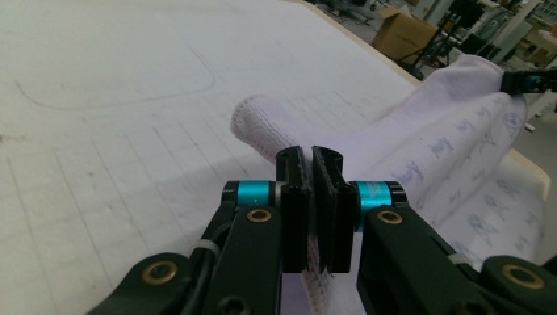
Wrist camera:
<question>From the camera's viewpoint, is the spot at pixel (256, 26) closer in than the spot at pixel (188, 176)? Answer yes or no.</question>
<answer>no</answer>
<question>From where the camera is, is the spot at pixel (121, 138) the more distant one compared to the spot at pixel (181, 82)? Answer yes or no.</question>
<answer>no</answer>
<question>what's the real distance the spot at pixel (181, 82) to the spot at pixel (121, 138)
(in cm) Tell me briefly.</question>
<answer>About 8.6 cm, straight-line.</answer>
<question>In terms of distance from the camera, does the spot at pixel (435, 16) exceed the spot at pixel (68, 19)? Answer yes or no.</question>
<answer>yes</answer>
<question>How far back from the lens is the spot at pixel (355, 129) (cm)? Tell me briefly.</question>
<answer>The depth is 29.9 cm.</answer>
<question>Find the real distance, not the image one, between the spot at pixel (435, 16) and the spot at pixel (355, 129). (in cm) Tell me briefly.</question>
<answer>Around 397.1 cm, point to point.</answer>
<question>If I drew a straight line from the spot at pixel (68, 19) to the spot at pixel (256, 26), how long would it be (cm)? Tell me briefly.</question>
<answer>roughly 22.1 cm</answer>
